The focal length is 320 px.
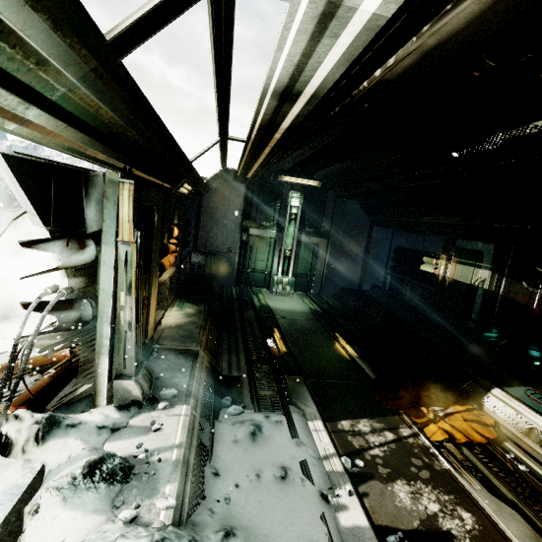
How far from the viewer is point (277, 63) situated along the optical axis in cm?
235

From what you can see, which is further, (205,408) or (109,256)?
(205,408)

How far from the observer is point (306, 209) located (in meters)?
12.6

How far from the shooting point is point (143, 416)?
370cm

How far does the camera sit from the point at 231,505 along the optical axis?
3.10 metres

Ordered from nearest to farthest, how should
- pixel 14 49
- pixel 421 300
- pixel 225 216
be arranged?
pixel 14 49 < pixel 421 300 < pixel 225 216

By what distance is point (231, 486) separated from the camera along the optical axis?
3313 millimetres

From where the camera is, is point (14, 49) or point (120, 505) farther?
point (120, 505)

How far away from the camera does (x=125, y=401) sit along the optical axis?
3.83 metres

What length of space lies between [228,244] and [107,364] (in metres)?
9.03

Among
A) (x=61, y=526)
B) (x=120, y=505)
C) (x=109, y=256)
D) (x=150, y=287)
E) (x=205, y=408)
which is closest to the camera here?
(x=61, y=526)

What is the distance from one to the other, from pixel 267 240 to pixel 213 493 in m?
10.1

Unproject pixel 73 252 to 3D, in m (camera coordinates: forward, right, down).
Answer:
(3.37, -2.10, -0.19)

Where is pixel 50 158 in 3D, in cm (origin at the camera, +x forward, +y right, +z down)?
(1868, -1299, -666)

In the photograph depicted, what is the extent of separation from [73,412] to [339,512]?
309 centimetres

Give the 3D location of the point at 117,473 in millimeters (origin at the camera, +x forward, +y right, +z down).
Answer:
(2790, -1340, 1772)

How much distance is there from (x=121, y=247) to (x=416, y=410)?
5.16m

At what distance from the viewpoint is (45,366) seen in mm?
4588

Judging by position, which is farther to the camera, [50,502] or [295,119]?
[295,119]

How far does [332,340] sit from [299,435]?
4.07 meters

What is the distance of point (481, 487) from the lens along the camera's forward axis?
3.87 metres

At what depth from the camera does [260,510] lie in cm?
313

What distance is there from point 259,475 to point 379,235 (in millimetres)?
11434
